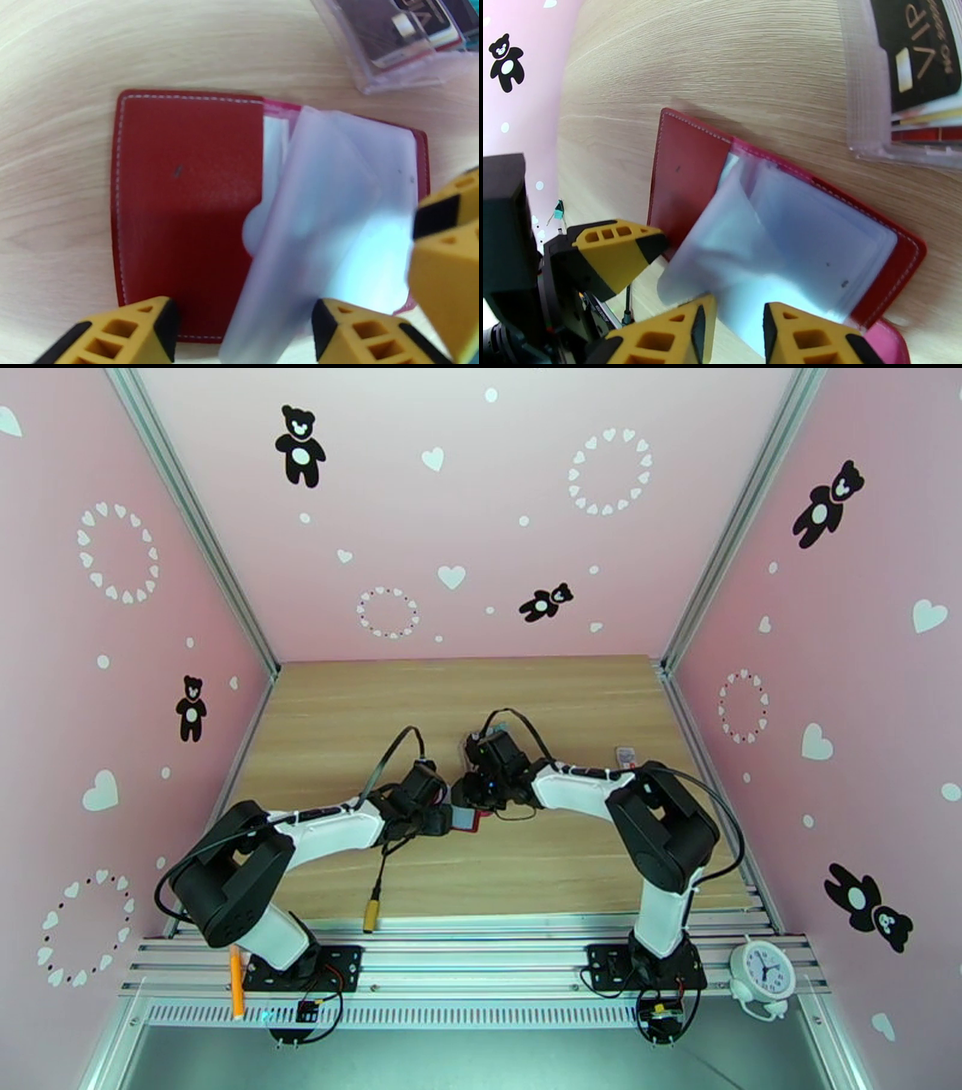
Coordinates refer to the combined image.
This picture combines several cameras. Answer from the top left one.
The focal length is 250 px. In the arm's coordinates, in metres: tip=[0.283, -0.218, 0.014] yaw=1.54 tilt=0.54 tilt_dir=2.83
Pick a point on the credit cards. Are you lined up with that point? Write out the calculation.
Credit cards: pixel (413, 30)
Going straight down, the gripper lands at: (248, 309)
Gap right in the image ≈ 0.075 m
Gap up in the image ≈ 0.121 m
Image right, in the arm's axes = (cos(yaw), sin(yaw)) = (cos(1.54), sin(1.54)) = (0.031, 1.000)
Image up, in the arm's axes = (-sin(yaw), cos(yaw)) = (-1.000, 0.031)
Move = gap right * image right + gap up * image up = 0.075 * (0.031, 1.000) + 0.121 * (-1.000, 0.031) = (-0.119, 0.079) m
New position = tip + move = (0.283, -0.218) + (-0.119, 0.079) = (0.164, -0.139) m
Length of the move = sqrt((-0.119)^2 + 0.079^2) = 0.143 m
Lined up (within 0.02 m)? 0.143 >= 0.02, so no
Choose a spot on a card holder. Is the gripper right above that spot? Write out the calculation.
Card holder: pixel (179, 197)
Going straight down, the gripper lands at: (248, 309)
Gap right in the image ≈ -0.025 m
Gap up in the image ≈ 0.044 m
Image right, in the arm's axes = (cos(yaw), sin(yaw)) = (cos(1.54), sin(1.54)) = (0.031, 1.000)
Image up, in the arm's axes = (-sin(yaw), cos(yaw)) = (-1.000, 0.031)
Move = gap right * image right + gap up * image up = -0.025 * (0.031, 1.000) + 0.044 * (-1.000, 0.031) = (-0.045, -0.024) m
New position = tip + move = (0.283, -0.218) + (-0.045, -0.024) = (0.238, -0.242) m
Length of the move = sqrt((-0.045)^2 + (-0.024)^2) = 0.051 m
Lined up (within 0.02 m)? 0.051 >= 0.02, so no
